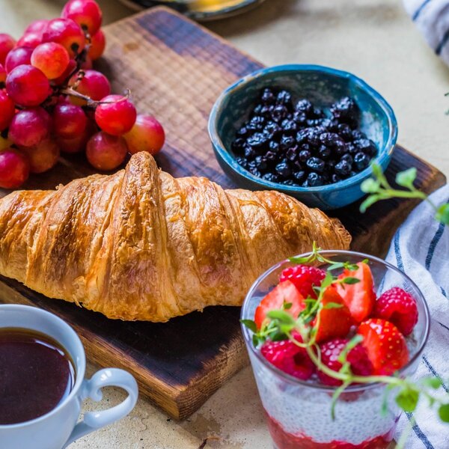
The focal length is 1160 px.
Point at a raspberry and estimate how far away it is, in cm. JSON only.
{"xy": [352, 358], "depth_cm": 46.9}
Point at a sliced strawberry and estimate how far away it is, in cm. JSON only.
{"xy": [358, 292], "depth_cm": 49.3}
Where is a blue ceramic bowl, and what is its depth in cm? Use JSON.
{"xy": [321, 97], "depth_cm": 66.5}
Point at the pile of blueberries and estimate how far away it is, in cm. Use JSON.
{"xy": [302, 141], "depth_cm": 61.2}
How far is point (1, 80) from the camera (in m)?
0.636
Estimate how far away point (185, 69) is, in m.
0.716
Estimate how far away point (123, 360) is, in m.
0.551
